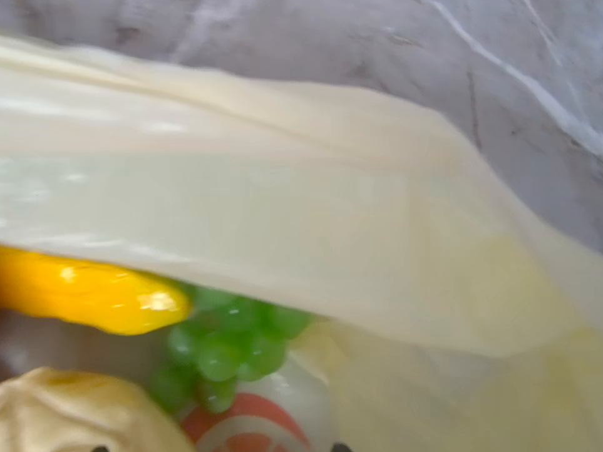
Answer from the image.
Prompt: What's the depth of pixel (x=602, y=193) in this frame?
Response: 25.0 centimetres.

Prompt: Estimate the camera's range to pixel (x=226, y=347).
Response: 15.9 centimetres.

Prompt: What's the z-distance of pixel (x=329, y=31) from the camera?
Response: 23.8 centimetres.

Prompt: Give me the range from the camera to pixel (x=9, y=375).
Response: 16.3 centimetres.

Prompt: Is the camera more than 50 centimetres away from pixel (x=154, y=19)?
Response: No.

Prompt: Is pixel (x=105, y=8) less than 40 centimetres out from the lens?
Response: Yes.

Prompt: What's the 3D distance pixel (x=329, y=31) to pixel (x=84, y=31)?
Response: 13.2 centimetres.

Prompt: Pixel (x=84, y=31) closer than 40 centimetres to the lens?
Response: Yes.

